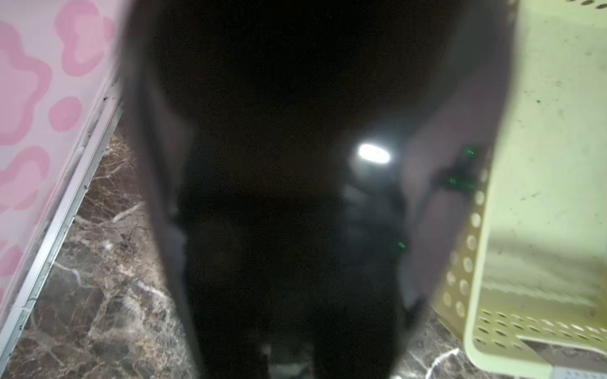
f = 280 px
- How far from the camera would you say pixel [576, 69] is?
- About 28.2cm from the camera.
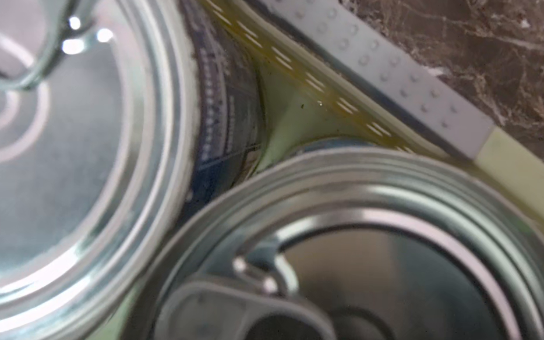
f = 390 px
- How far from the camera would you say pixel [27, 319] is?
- About 7.7cm from the camera.
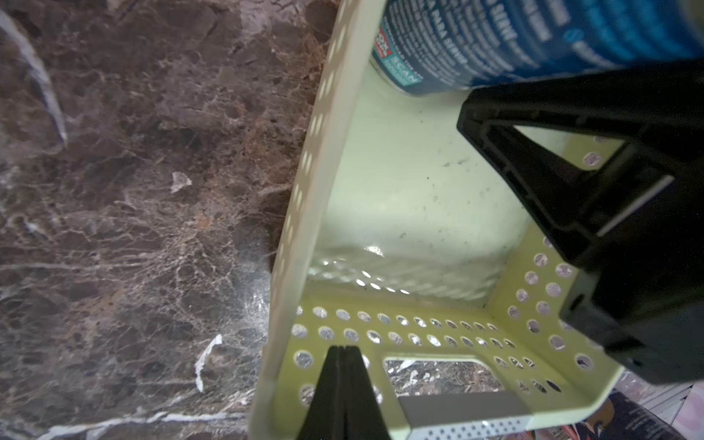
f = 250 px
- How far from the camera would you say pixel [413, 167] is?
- About 15.4cm from the camera.
